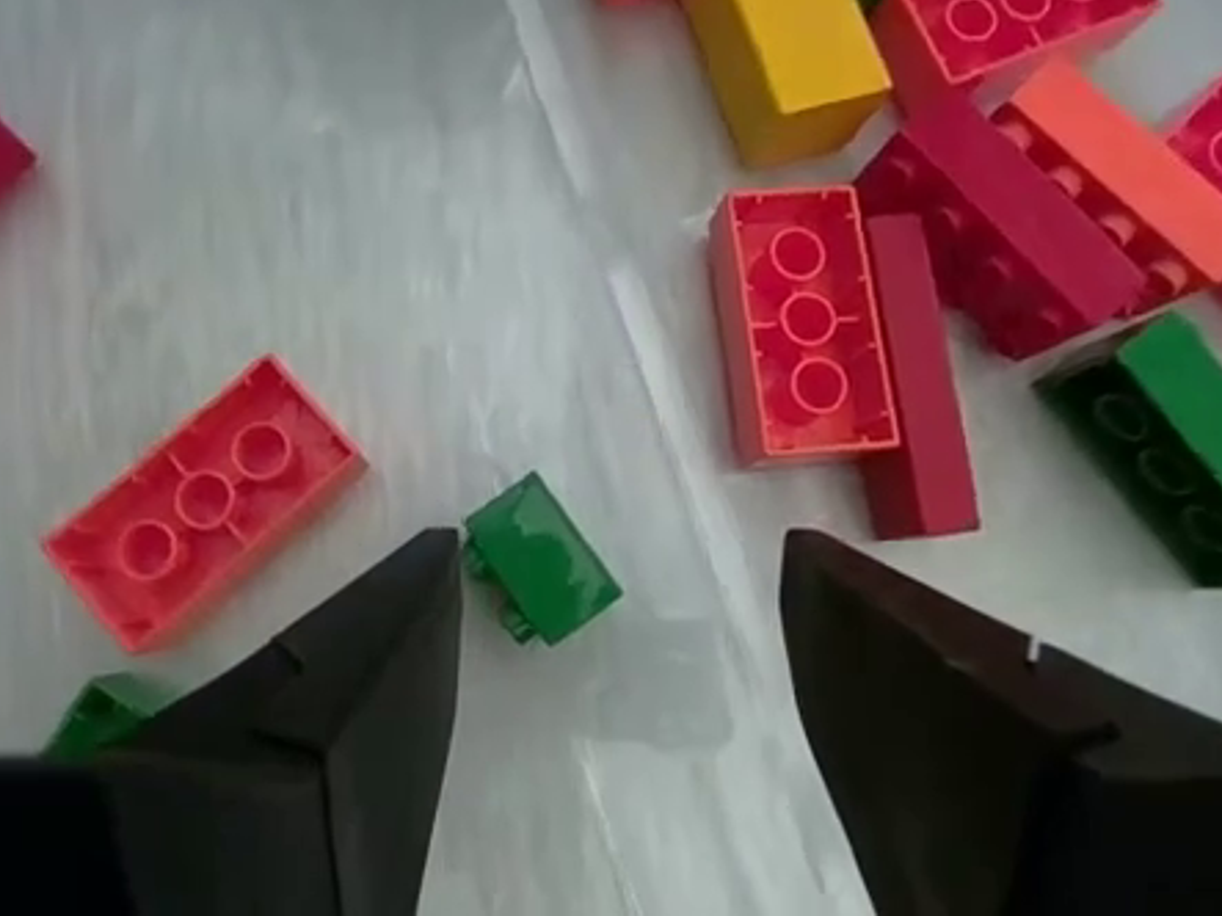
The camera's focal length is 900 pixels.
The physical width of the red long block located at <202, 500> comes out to 35 mm.
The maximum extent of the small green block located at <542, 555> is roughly 31 mm.
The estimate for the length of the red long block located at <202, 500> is 65 mm.
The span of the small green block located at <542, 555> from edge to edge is 21 mm.
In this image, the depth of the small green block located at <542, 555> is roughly 184 mm.
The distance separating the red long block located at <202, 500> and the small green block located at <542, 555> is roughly 77 mm.
